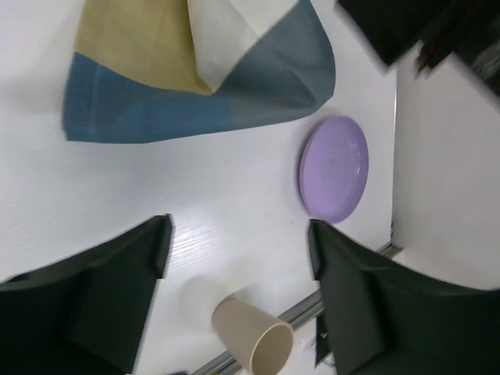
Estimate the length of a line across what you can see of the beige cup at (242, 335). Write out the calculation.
Actual size ≈ 11.7 cm
Edge pixels: (212, 319), (287, 358)
Size in the image = sqrt((287 - 212)^2 + (358 - 319)^2) = 85 px
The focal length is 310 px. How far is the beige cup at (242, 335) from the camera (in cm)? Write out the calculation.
Distance from the camera = focal length * actual size / size in the image = 310 * 11.7 / 85 = 42.7 cm
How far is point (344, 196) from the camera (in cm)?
62.4
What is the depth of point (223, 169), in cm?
42.4
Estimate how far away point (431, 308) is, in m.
0.052
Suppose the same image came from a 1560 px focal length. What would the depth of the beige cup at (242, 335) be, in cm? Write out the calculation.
Distance from the camera = focal length * actual size / size in the image = 1560 * 11.7 / 85 = 214.7 cm
